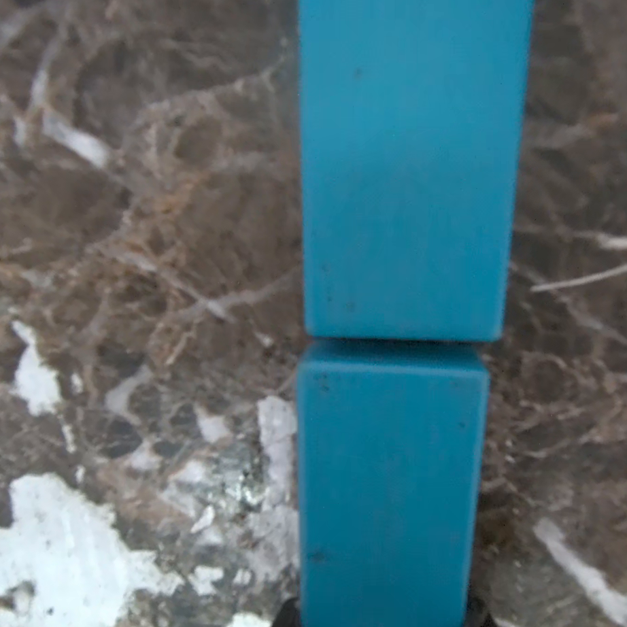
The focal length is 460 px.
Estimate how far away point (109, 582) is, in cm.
9.8
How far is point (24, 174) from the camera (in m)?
0.08
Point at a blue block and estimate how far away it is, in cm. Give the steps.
Pixel: (391, 400)
Opposite edges: (301, 526), (472, 532)
Size in the image = √((472 - 301)² + (532 - 526)²) = 171 px
Physical size ≈ 2.7 cm
Distance from the camera = focal length · physical size / size in the image = 460 · 2.7 / 171 = 7.3 cm
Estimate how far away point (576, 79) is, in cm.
7.0
